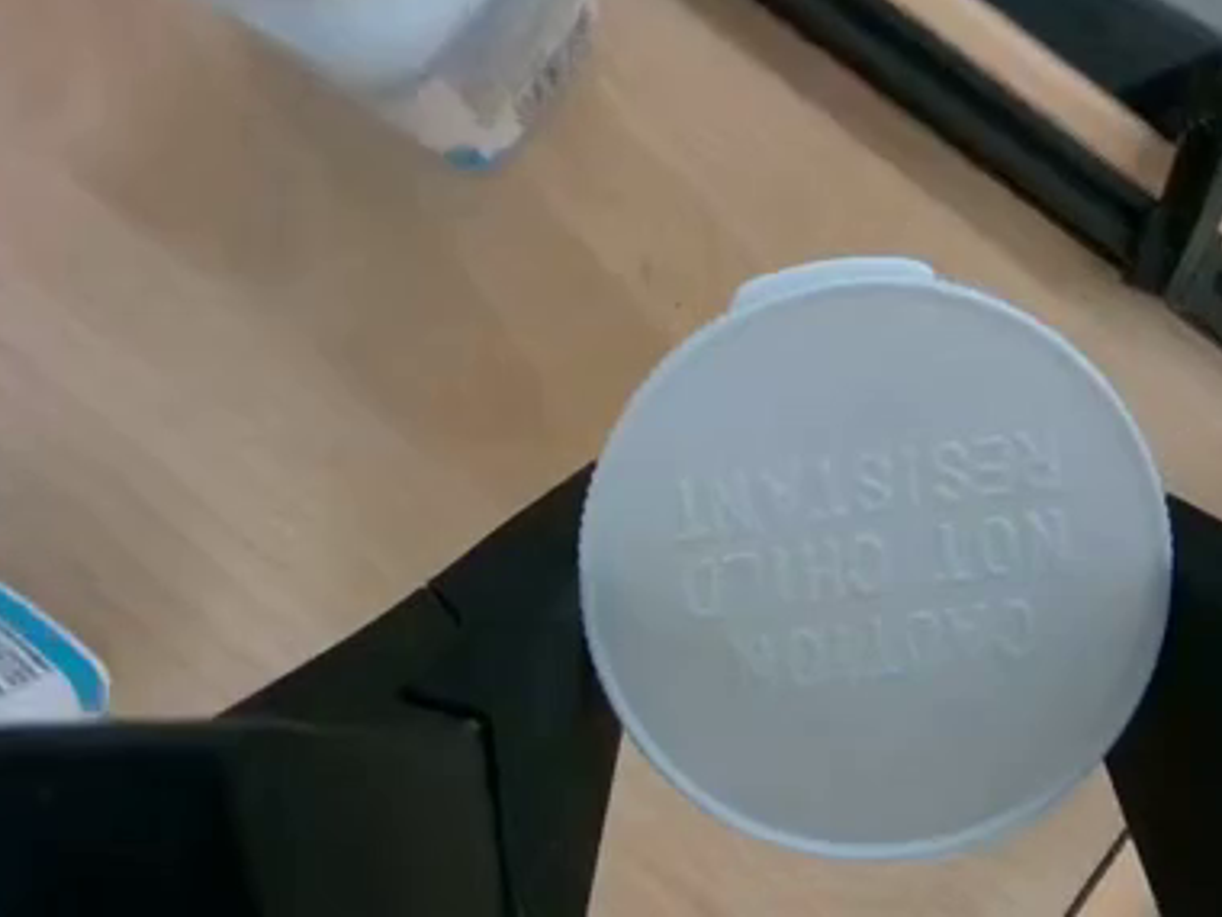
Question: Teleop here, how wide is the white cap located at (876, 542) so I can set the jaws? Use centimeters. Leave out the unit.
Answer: 4.6

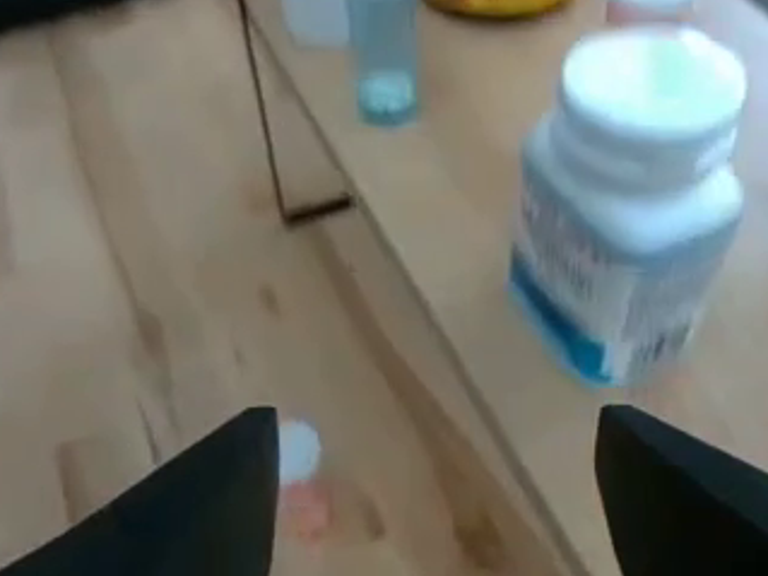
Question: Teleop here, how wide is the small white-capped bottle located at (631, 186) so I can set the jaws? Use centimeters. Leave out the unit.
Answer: 4.9

